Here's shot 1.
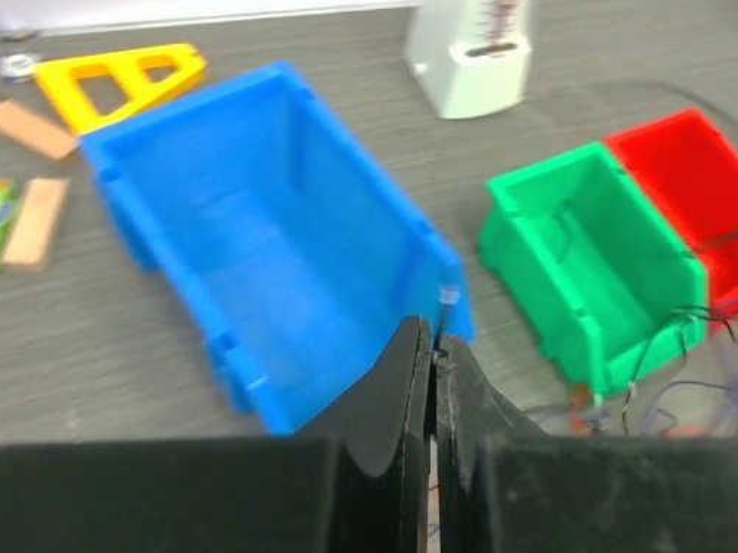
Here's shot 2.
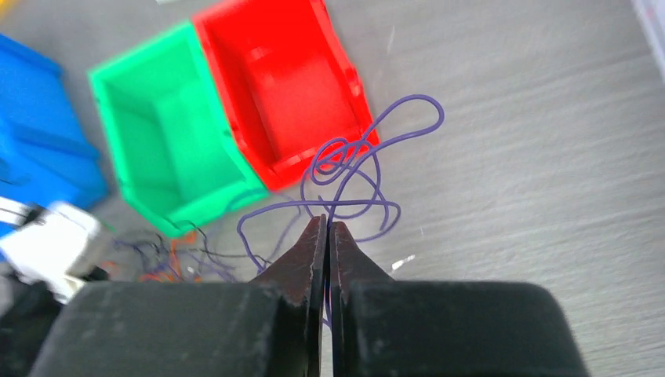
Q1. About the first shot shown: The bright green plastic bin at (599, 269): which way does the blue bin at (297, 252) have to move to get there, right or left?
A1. Right

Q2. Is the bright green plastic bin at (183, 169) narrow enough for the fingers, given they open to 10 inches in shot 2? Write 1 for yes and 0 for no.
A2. 1

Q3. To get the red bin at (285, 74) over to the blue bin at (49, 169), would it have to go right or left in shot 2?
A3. Left

